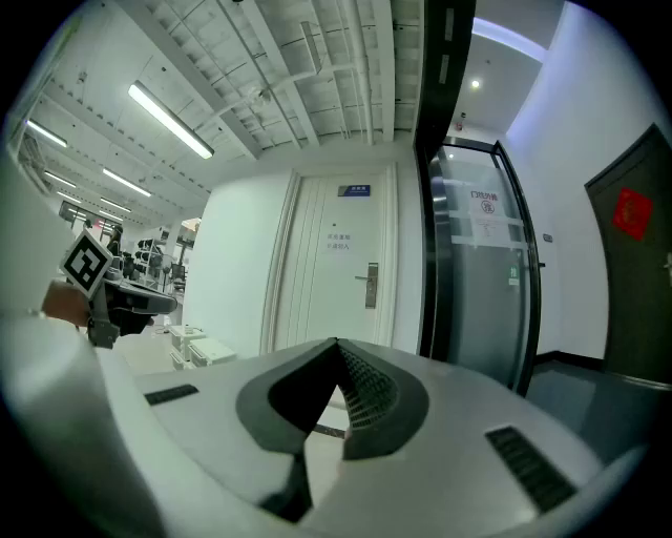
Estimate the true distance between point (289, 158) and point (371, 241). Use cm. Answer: 148.4 cm
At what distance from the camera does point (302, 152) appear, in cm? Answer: 169.2 cm
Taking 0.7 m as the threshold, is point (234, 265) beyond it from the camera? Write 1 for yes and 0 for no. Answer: 1
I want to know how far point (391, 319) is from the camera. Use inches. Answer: 41.0 in
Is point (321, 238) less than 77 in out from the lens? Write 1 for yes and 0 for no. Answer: 1
